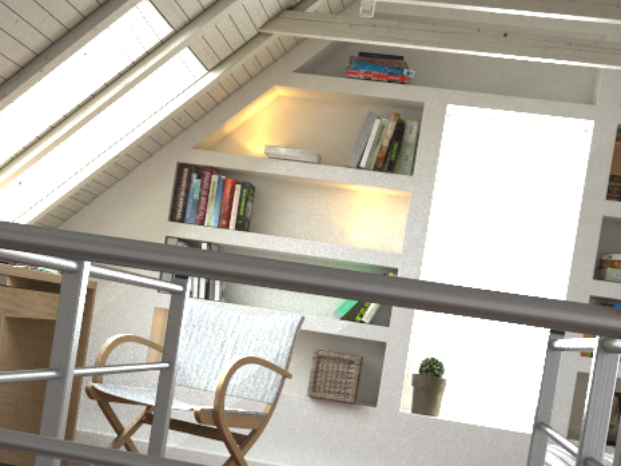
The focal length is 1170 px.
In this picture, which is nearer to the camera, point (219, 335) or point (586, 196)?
point (219, 335)

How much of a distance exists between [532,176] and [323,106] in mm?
985

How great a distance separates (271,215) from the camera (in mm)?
5376

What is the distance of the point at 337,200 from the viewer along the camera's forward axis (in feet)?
17.6

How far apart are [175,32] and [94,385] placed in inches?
49.7

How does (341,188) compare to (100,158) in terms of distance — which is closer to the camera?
(100,158)

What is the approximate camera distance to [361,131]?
5.18 metres

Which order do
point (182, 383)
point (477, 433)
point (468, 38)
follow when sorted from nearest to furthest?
1. point (182, 383)
2. point (468, 38)
3. point (477, 433)

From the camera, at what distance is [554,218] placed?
17.5ft

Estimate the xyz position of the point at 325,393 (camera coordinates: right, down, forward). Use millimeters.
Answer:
(63, 690, 5043)

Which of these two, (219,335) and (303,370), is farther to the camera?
(303,370)

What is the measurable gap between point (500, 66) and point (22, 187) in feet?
7.04

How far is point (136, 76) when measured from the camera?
13.7 feet

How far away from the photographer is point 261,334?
13.8ft

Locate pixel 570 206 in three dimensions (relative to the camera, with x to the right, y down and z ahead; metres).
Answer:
(1.12, -0.11, 5.24)

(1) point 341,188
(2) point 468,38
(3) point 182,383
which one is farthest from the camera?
(1) point 341,188

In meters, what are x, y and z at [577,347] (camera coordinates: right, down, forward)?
(0.44, 0.19, 2.00)

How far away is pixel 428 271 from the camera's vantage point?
528 cm

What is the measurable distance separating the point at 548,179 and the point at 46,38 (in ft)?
8.78

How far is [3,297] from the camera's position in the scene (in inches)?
152

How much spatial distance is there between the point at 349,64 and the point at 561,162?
1.03 m

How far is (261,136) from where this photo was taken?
17.8ft

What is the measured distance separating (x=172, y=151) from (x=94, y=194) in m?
0.40
